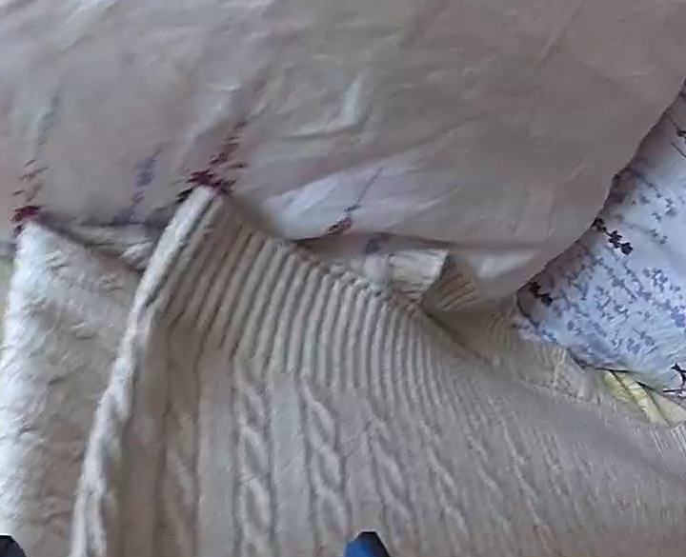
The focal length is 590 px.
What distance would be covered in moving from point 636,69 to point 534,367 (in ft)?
0.636

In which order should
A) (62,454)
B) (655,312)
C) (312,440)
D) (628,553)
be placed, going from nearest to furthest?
(62,454) → (312,440) → (628,553) → (655,312)

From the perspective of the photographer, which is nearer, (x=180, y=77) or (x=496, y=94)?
(x=180, y=77)

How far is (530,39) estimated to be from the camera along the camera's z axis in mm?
186

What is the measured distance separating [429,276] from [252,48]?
0.129 metres

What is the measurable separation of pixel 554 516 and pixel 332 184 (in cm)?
16.4

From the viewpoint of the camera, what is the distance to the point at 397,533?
0.592 ft

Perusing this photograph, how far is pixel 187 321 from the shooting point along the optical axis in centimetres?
19.4

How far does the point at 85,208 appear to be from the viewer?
0.184 metres

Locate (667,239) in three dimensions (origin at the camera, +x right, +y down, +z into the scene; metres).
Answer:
(0.210, -0.035, 0.337)

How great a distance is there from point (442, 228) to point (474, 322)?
3.52 inches

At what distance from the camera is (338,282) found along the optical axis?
0.767ft

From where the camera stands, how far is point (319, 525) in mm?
171

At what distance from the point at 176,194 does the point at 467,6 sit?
11.6 cm

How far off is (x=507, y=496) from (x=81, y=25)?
0.723 ft

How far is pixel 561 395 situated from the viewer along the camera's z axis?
350mm

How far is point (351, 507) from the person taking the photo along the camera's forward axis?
7.08 inches

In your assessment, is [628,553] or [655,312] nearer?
[628,553]

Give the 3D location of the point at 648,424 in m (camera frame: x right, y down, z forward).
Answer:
(0.237, 0.093, 0.394)

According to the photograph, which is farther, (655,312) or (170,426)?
(655,312)

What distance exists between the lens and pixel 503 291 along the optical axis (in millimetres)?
303

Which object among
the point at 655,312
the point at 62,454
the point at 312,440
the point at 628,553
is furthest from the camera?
the point at 655,312

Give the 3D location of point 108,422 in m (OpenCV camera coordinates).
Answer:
(-0.066, 0.040, 0.152)
